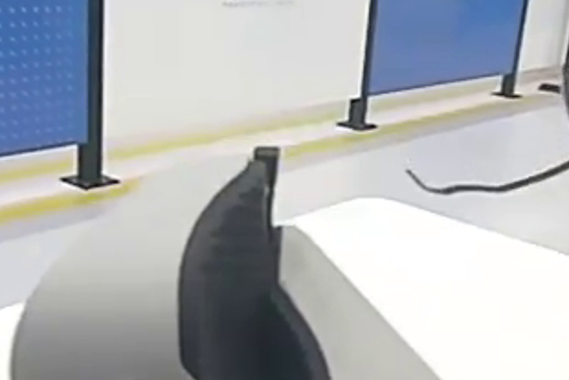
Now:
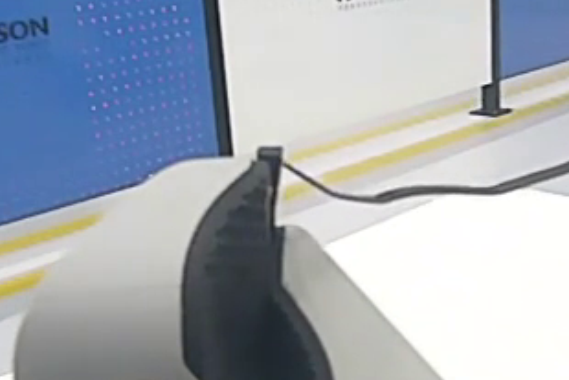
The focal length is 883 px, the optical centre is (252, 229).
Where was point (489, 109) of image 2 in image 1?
[354, 122]
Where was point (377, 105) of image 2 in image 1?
[246, 105]
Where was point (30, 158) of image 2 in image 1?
out of view
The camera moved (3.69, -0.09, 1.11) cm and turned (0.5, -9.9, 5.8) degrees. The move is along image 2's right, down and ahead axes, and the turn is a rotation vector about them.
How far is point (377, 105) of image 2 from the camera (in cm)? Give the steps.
In image 1: (246, 105)
Lens distortion: small
Corrected for the turn = (246, 105) rotated by (-0.5, 9.9, -5.8) degrees = (387, 105)
Disparity in x = 387 - 377 = 10 px
Pixels from centre = 387 - 252 = 135 px
Depth = (focal length · move right - pixels from centre · move ahead) / disparity = (883 · 3.69 - 135 · 1.11) / 10 = (3258.27 - 149.85) / 10 = 3108.42 / 10 = 310.8 cm
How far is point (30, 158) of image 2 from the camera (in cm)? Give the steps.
In image 1: out of view, so can't triangulate
Estimated depth ≈ 229.4 cm
